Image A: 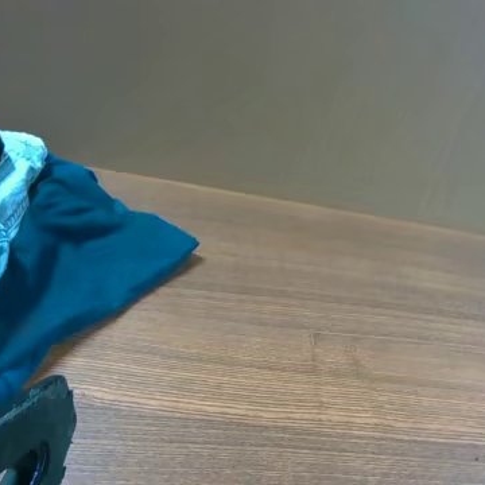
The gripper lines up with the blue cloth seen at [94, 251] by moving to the left.
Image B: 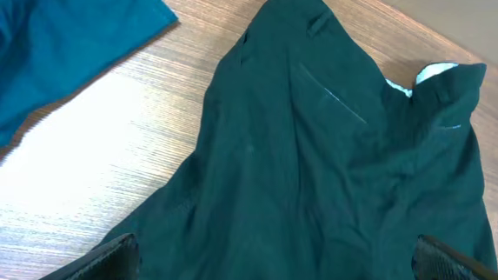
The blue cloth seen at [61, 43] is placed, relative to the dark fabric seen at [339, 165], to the left in this shot.
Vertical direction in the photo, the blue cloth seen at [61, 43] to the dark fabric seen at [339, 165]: down.
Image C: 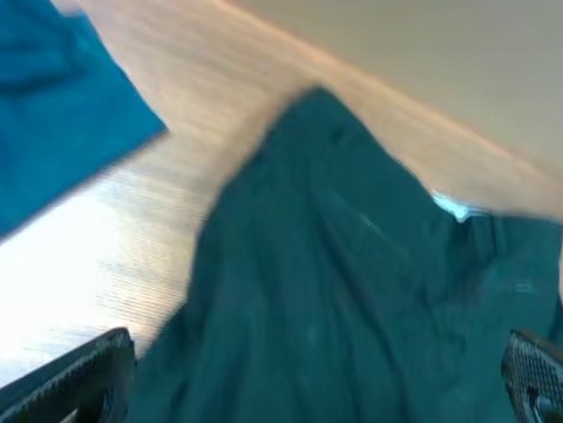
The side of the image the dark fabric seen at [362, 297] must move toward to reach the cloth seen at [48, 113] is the left.
